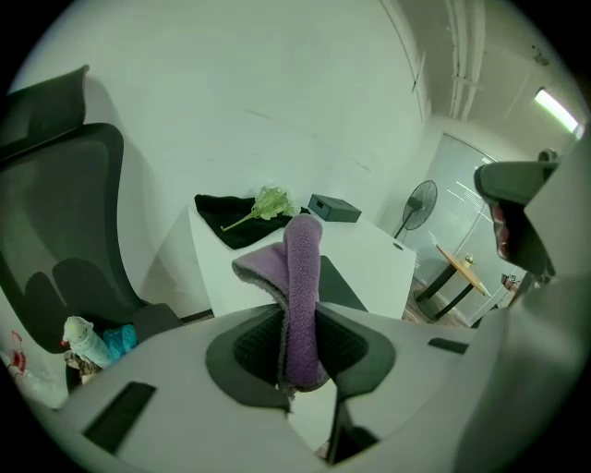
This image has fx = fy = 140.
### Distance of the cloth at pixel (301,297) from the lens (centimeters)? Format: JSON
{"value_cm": 10}

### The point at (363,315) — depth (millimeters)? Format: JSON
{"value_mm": 76}

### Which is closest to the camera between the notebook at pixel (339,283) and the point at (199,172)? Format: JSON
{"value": "notebook at pixel (339,283)"}

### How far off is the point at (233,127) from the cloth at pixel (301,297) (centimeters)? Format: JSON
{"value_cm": 47}

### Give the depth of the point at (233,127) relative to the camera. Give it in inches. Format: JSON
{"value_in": 13}

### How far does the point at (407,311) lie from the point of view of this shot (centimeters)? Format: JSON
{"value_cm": 135}

